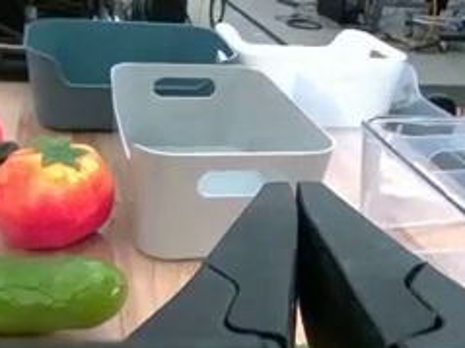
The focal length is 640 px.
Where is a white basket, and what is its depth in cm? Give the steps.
Pixel: (189, 162)
Edge pixels: (129, 161), (327, 161)
Apparent size = 327 - 129 = 198 px
Real size: about 12.8 cm
Distance = focal length * real size / apparent size = 640 * 12.8 / 198 = 41.4 cm
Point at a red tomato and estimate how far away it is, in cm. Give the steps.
Pixel: (51, 187)
Edge pixels: (27, 149), (73, 241)
Apparent size = sqrt((73 - 27)^2 + (241 - 149)^2) = 103 px
Real size: about 6.5 cm
Distance = focal length * real size / apparent size = 640 * 6.5 / 103 = 40.4 cm
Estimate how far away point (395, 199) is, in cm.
48.6
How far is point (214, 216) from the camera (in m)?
0.410
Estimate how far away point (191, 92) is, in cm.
59.4
